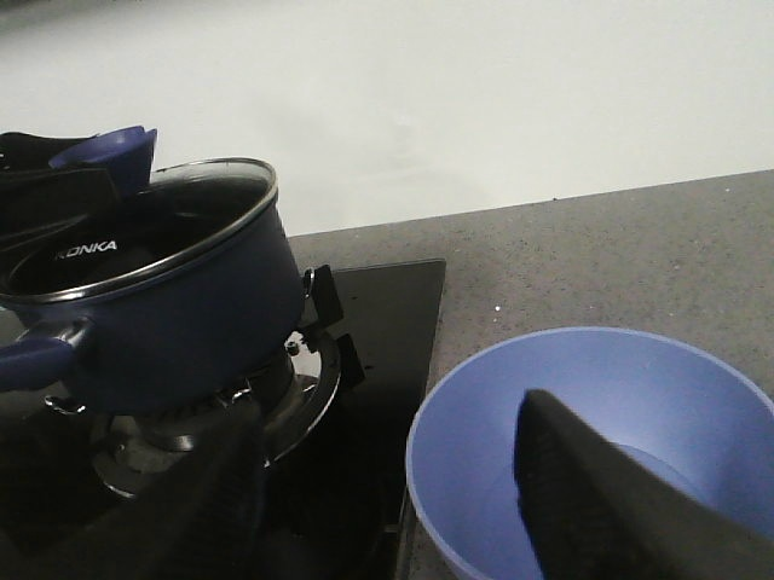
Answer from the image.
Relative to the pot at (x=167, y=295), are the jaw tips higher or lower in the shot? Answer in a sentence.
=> The jaw tips are lower in the shot.
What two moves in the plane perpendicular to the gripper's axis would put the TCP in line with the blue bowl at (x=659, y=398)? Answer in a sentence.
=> To center the blue bowl at (x=659, y=398) on the tool axis, the gripper moves 13.1 cm right and 8.5 cm down.
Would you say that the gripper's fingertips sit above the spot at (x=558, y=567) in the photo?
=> Yes.
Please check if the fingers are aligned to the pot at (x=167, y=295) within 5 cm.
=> no
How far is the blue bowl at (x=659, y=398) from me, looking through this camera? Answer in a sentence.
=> The camera is 28.9 cm from the blue bowl at (x=659, y=398).
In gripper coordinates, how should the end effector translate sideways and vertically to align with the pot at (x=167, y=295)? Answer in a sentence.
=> Aligning the claw with the pot at (x=167, y=295) in the gripper's frame takes 11.2 cm left and 4.4 cm down.
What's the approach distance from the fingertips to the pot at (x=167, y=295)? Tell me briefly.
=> The pot at (x=167, y=295): 18.4 cm.
